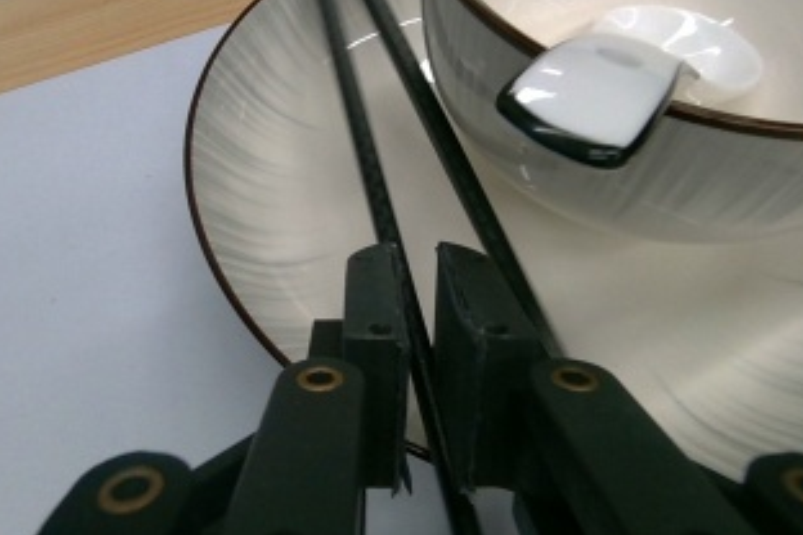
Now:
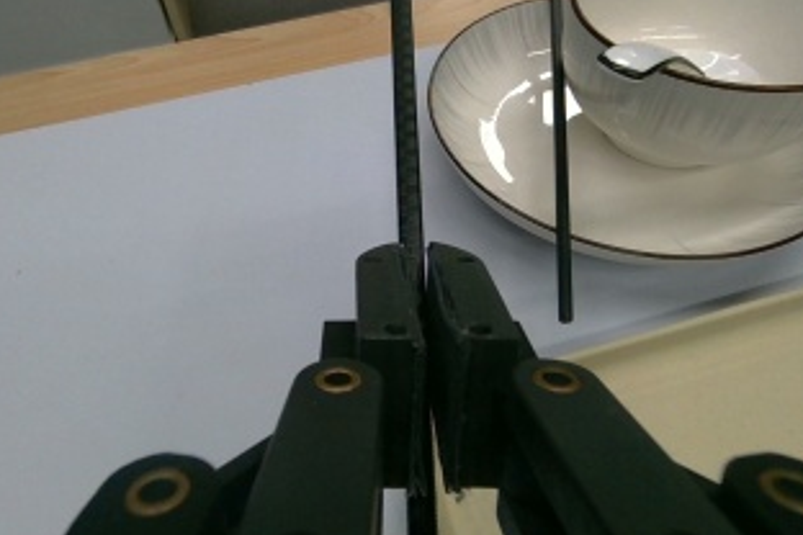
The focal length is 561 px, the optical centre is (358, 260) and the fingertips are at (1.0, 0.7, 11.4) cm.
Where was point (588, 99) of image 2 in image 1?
[482, 146]
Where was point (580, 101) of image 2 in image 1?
[468, 143]
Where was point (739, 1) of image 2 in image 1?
out of view
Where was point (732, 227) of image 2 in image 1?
[746, 344]
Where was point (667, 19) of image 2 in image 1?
out of view
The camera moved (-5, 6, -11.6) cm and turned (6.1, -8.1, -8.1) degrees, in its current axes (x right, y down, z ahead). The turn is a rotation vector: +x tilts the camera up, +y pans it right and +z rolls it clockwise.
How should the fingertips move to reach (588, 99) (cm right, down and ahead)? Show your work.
Same point in image 1: (482, 146)
Lens distortion: small
Corrected for the turn = (482, 146) rotated by (-6.1, 8.1, 8.1) degrees = (577, 228)
Disparity in y = 228 − 99 = 129 px
Pixels from centre = 228 − 260 = -32 px
Depth = (focal length × move down − pixels from centre × move ahead) ÷ disparity = (561 × 6 − (-32) × (-11.6)) ÷ 129 = (3366 − 371.2) ÷ 129 = 2994.8 ÷ 129 = 23.2 cm
Right of the camera = (x − centre x) × depth ÷ focal length = (588 − 358) × 23.2 ÷ 561 = 9.5 cm
Down from the camera = (y − centre y) × depth ÷ focal length = (99 − 260) × 23.2 ÷ 561 = -6.7 cm
Offset = (right, down, depth) − fingertips = (9.5, -6.7, 23.2) − (1.0, 0.7, 11.4) = (8.5, -7.4, 11.8) cm
Between the fingers? no
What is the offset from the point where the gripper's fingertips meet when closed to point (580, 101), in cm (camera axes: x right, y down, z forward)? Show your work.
Same point in image 1: (468, 143)
Lens distortion: small
Corrected for the turn = (468, 143) rotated by (-6.1, 8.1, 8.1) degrees = (563, 223)
Disparity in y = 223 − 101 = 122 px
Pixels from centre = 223 − 260 = -37 px
Depth = (focal length × move down − pixels from centre × move ahead) ÷ disparity = (561 × 6 − (-37) × (-11.6)) ÷ 122 = (3366 − 429.2) ÷ 122 = 2936.8 ÷ 122 = 24.1 cm
Right of the camera = (x − centre x) × depth ÷ focal length = (580 − 358) × 24.1 ÷ 561 = 9.5 cm
Down from the camera = (y − centre y) × depth ÷ focal length = (101 − 260) × 24.1 ÷ 561 = -6.8 cm
Offset = (right, down, depth) − fingertips = (9.5, -6.8, 24.1) − (1.0, 0.7, 11.4) = (8.5, -7.5, 12.7) cm
Between the fingers? no
